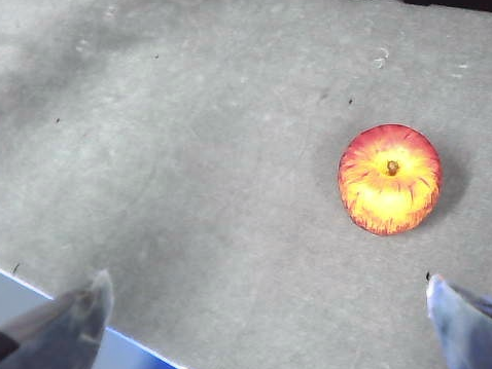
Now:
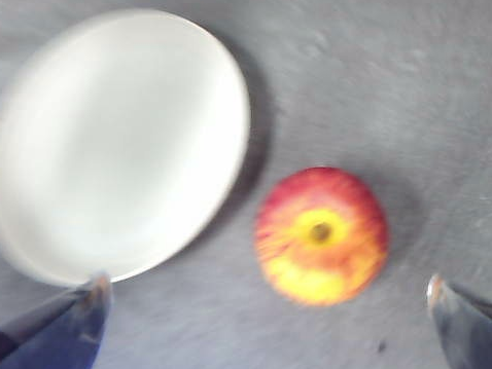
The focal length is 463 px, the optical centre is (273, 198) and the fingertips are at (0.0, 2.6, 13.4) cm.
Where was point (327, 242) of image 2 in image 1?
[397, 174]
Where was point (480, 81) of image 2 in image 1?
out of view
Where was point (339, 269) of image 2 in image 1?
[405, 192]
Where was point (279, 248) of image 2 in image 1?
[359, 175]
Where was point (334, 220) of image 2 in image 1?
[402, 158]
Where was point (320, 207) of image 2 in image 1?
[393, 148]
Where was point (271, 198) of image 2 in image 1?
[355, 141]
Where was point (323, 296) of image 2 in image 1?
[390, 214]
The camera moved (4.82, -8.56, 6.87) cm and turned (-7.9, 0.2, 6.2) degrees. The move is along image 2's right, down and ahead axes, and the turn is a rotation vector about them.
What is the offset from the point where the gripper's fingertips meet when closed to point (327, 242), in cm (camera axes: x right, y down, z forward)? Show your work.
Same point in image 1: (397, 174)
Lens distortion: small
With the camera's turn undone = (397, 174) rotated by (7.9, -0.2, -6.2) degrees = (391, 96)
Parallax in y = 96 − 242 = -146 px
Pixels from centre = 96 − 198 = -102 px
Depth = (focal length × move down − pixels from centre × move ahead) / parallax = (463 × (-8.56) − (-102) × 6.87) / (-146) = (-3963.28 − (-700.74)) / (-146) = -3262.54 / (-146) = 22.3 cm
Right of the camera = (x − centre x) × depth / focal length = (327 − 273) × 22.3 / 463 = 2.6 cm
Down from the camera = (y − centre y) × depth / focal length = (242 − 198) × 22.3 / 463 = 2.1 cm
From the fingertips = (right, down, depth) − fingertips = (2.6, 2.1, 22.3) − (0.0, 2.6, 13.4) = (2.6, -0.5, 8.9) cm
Between the fingers? no
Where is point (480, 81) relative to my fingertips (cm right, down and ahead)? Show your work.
Same point in image 1: out of view, so can't triangulate
Depth ≈ 28.8 cm
Right of the camera ≈ 12.7 cm
Down from the camera ≈ -7.2 cm
From the fingertips = (right, down, depth) − fingertips = (12.7, -7.2, 28.8) − (0.0, 2.6, 13.4) = (12.7, -9.8, 15.4) cm
Between the fingers? no
